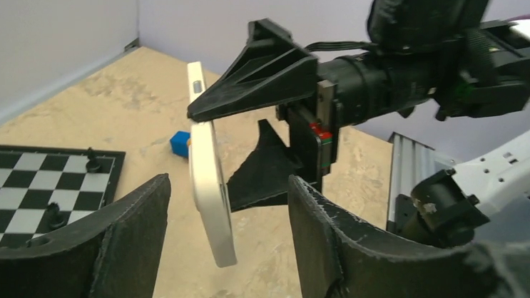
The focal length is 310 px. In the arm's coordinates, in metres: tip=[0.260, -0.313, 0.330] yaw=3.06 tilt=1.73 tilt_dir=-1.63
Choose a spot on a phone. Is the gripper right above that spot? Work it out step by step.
Phone: at (210, 173)
Where the gripper would land: (227, 192)
Gap right in the image ≈ -0.009 m
Gap up in the image ≈ -0.001 m
Image right, in the arm's axes = (cos(yaw), sin(yaw)) = (cos(3.06), sin(3.06)) = (-0.997, 0.082)
Image up, in the arm's axes = (-sin(yaw), cos(yaw)) = (-0.082, -0.997)
Move = gap right * image right + gap up * image up = -0.009 * (-0.997, 0.082) + (-0.001) * (-0.082, -0.997) = (0.009, 0.000) m
Goal = tip + move = (0.260, -0.313) + (0.009, 0.000) = (0.269, -0.313) m
Length of the move = sqrt(0.009^2 + 0.000^2) = 0.009 m
Lined up (within 0.02 m)? 0.009 < 0.02, so yes
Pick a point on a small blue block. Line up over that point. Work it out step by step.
Small blue block: at (180, 143)
Where the gripper would land: (227, 192)
Gap right in the image ≈ -0.068 m
Gap up in the image ≈ 0.317 m
Image right, in the arm's axes = (cos(yaw), sin(yaw)) = (cos(3.06), sin(3.06)) = (-0.997, 0.082)
Image up, in the arm's axes = (-sin(yaw), cos(yaw)) = (-0.082, -0.997)
Move = gap right * image right + gap up * image up = -0.068 * (-0.997, 0.082) + 0.317 * (-0.082, -0.997) = (0.042, -0.322) m
Goal = tip + move = (0.260, -0.313) + (0.042, -0.322) = (0.302, -0.635) m
Length of the move = sqrt(0.042^2 + (-0.322)^2) = 0.325 m
Already lined up (within 0.02 m)? 0.325 >= 0.02, so no
